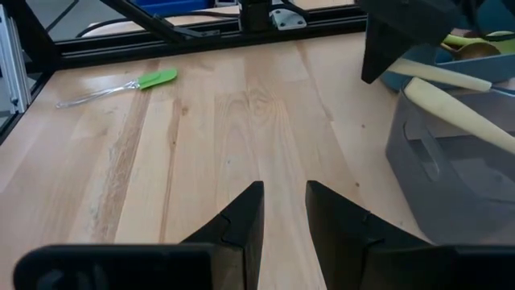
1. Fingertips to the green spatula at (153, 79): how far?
355 mm
